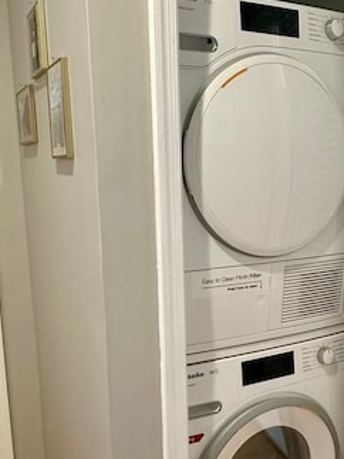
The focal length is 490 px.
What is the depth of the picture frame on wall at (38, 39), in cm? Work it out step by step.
Endpoints: (35, 0), (41, 76)
Actual size ≈ 17.9 cm
Apparent size = √((41 - 35)² + (76 - 0)²) = 76 px
Depth = focal length × actual size / apparent size = 490 × 17.9 / 76 = 115.4 cm
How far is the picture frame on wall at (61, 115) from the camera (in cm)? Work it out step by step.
Endpoints: (56, 59), (63, 160)
Actual size ≈ 21.2 cm
Apparent size = √((63 - 56)² + (160 - 59)²) = 101 px
Depth = focal length × actual size / apparent size = 490 × 21.2 / 101 = 102.9 cm
